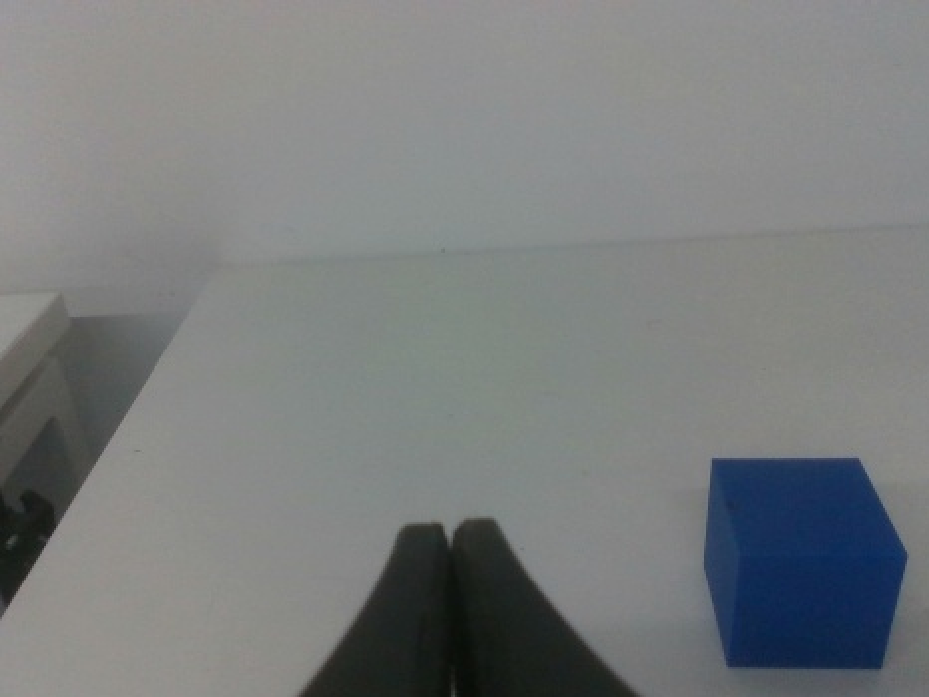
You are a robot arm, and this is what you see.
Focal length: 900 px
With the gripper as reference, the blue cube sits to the right.
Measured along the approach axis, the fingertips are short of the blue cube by 14 cm.
